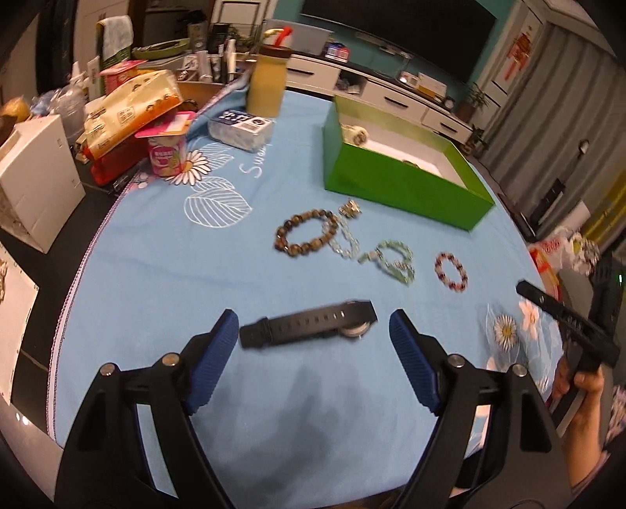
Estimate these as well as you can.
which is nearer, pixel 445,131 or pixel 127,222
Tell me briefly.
Pixel 127,222 is closer to the camera.
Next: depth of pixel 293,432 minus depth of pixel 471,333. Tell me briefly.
-9.5 cm.
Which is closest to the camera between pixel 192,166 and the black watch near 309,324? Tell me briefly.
Closer: the black watch near 309,324
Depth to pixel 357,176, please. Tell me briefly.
It's roughly 28.4 cm from the lens.
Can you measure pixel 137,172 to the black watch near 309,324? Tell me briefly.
It's about 27.4 cm.
